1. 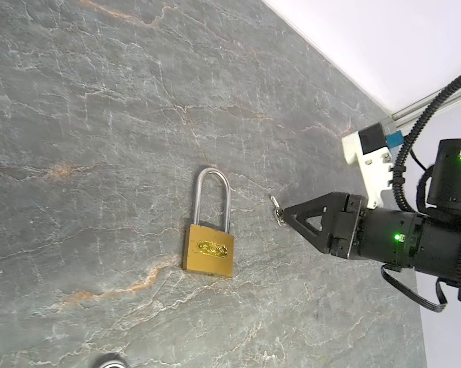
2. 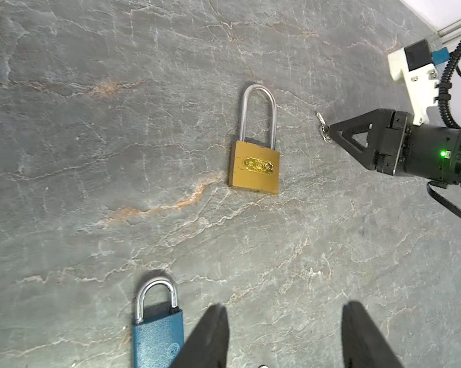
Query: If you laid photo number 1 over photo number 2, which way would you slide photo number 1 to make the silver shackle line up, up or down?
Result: up
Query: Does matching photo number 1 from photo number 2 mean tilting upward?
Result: yes
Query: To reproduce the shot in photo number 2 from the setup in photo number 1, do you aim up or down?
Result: down
